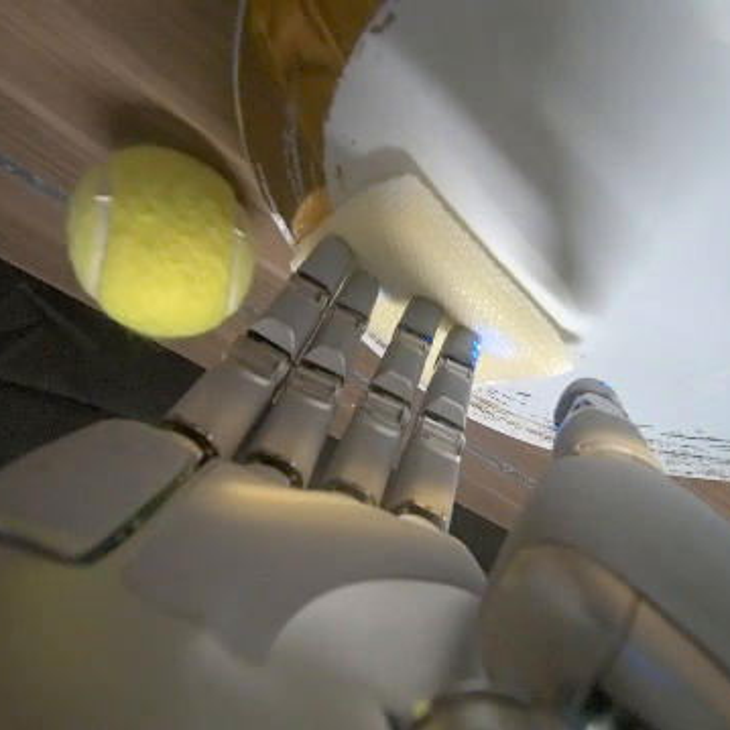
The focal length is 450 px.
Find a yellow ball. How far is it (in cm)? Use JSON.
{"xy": [159, 240], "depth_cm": 14.0}
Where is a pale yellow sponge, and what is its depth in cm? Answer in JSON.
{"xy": [452, 257], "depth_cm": 12.9}
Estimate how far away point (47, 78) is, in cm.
15.9
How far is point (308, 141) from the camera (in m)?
0.133
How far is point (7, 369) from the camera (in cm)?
44.2
